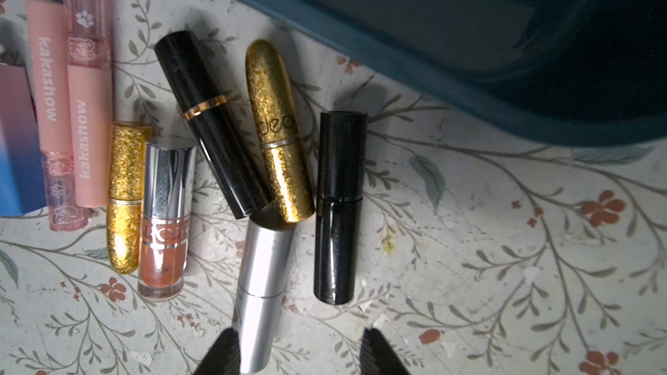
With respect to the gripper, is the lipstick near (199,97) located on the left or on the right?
left
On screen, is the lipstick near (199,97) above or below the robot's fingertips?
above
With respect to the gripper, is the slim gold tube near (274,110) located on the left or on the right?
left
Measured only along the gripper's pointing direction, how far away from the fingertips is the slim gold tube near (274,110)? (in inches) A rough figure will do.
approximately 2 inches
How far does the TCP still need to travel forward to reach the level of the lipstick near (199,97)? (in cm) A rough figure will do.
approximately 6 centimeters
